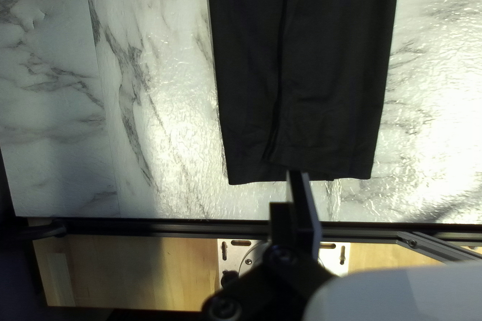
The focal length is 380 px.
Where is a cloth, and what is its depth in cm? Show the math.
Pixel: (303, 43)
Edge pixels: (217, 89), (384, 89)
Size in the image = 384 - 217 = 167 px
Real size: about 19.9 cm
Depth = focal length * real size / size in the image = 380 * 19.9 / 167 = 45.3 cm
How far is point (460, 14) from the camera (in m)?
0.415
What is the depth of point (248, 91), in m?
0.456
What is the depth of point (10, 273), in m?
0.571
